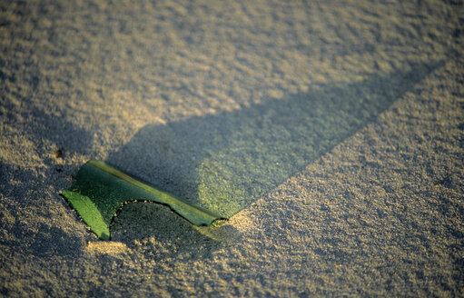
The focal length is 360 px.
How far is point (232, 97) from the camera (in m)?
0.188
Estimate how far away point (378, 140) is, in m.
0.172
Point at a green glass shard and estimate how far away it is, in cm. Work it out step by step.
Position in the image: (117, 192)
Endpoints: (63, 192), (219, 217)
Span in the image = sqrt((219 - 63)^2 + (217 - 192)^2) = 158 px
True span: about 6.5 cm
Distance = focal length * true span / span in the image = 360 * 6.5 / 158 = 14.8 cm
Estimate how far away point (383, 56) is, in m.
0.199
